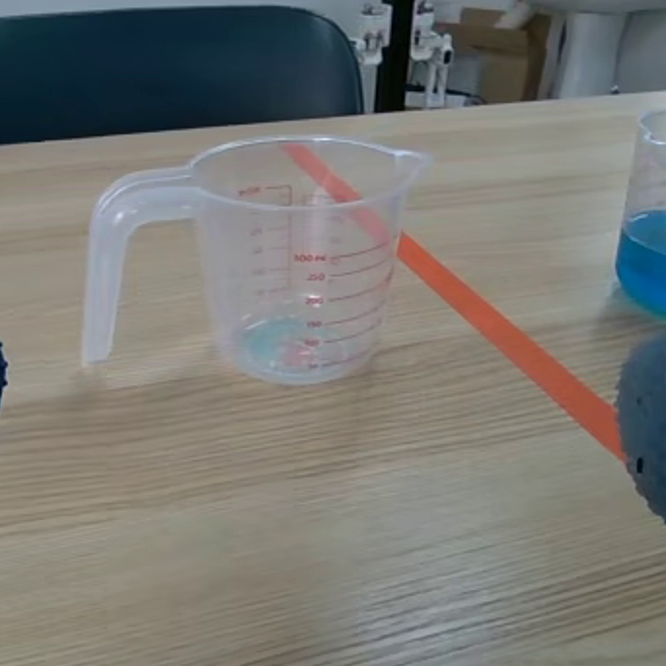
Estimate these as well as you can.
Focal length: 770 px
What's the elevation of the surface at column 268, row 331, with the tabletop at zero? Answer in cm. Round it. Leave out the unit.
3
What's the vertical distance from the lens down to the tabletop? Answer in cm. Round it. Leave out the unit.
18
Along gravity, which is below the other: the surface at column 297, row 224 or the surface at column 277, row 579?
surface at column 277, row 579
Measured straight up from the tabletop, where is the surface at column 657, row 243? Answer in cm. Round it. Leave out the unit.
4
